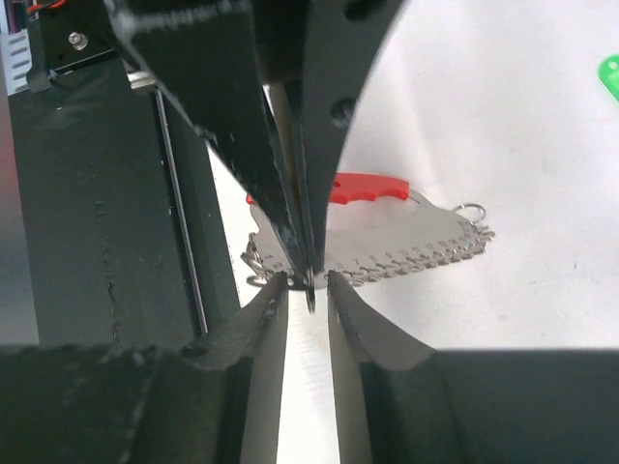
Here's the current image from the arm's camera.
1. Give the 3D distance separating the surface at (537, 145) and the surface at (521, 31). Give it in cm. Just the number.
8.2
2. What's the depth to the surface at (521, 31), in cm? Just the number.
26.0
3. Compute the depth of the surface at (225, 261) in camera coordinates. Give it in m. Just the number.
0.281
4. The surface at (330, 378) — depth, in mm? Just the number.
259
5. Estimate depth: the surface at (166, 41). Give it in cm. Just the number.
6.6
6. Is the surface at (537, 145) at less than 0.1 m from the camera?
no
